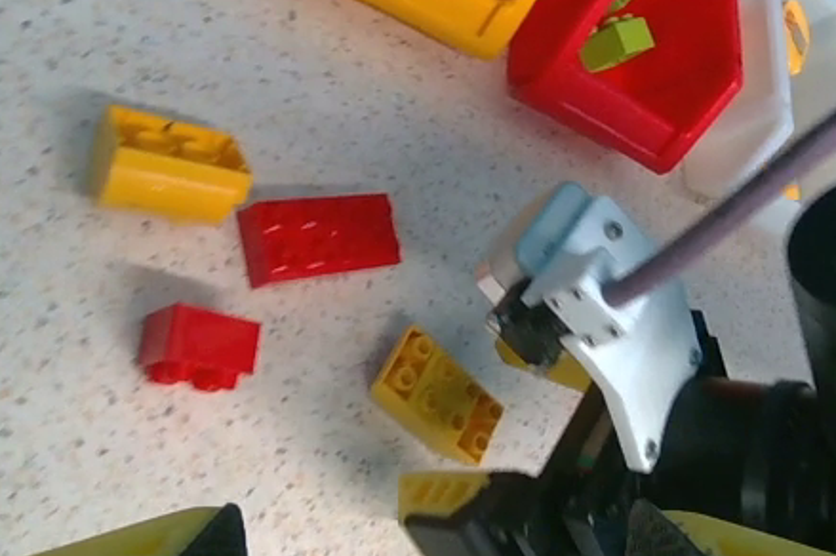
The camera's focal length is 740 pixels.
With y measured downward from the top of the image, whose center has the higher y number, the small red brick located at (197, 347) or the yellow brick located at (168, 162)? the small red brick
If the picture were mirrored top-to-bottom, would the yellow brick located at (168, 162) then sit nearer the top edge than the small red brick located at (197, 347)? no
If the wrist turned the camera toward the yellow brick located at (168, 162), would it be turning left or right? left
Would the NumPy slice img[:, :img.shape[1] // 2] include the small red brick located at (197, 347)? yes
